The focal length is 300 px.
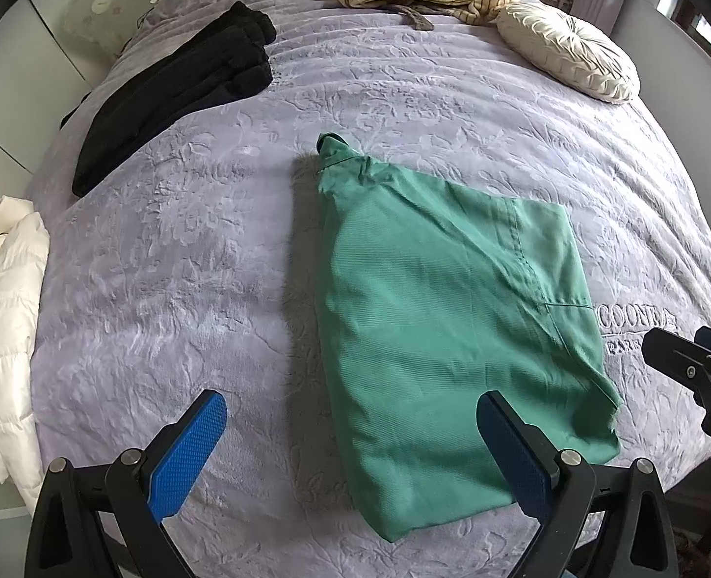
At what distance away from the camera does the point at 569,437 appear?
0.620 ft

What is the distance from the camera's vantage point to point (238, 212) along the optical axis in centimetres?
32.9

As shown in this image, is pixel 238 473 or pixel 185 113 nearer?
pixel 238 473

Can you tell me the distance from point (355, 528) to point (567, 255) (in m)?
0.332

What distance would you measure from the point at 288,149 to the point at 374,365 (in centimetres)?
28.7

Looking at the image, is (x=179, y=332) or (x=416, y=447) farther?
(x=179, y=332)

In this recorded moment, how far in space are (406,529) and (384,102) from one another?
1.587 feet

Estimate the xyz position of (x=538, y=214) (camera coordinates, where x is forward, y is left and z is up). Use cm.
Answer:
(27.2, -19.3, 8.0)

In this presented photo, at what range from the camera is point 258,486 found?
0.226 m

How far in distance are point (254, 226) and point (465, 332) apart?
24.6 cm

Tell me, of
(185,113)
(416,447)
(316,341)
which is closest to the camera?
(416,447)

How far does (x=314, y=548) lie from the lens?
0.670ft

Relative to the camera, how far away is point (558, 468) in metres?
0.058

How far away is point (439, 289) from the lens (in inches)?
9.58

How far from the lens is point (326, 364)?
23.2cm

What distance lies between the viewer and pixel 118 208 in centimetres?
34.1

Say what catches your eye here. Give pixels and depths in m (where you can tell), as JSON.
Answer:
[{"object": "green garment", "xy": [446, 324], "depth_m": 0.233}, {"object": "lilac bedspread", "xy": [176, 275], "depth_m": 0.306}, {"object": "cream round cushion", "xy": [568, 51]}, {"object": "folded black garment", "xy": [171, 98], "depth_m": 0.379}]

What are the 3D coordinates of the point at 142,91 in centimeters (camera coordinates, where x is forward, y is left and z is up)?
(36.2, 38.7, 37.1)
